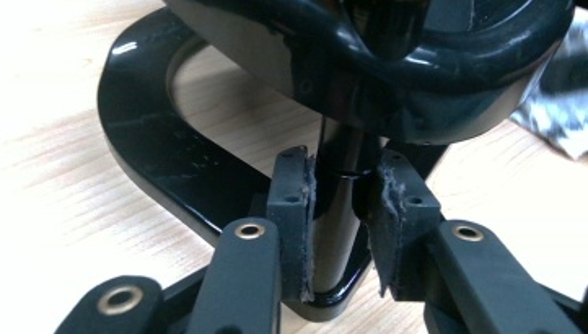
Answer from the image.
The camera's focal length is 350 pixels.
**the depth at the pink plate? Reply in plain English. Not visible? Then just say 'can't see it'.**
can't see it

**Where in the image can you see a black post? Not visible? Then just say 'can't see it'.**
column 337, row 206

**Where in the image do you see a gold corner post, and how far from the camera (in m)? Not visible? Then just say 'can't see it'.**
can't see it

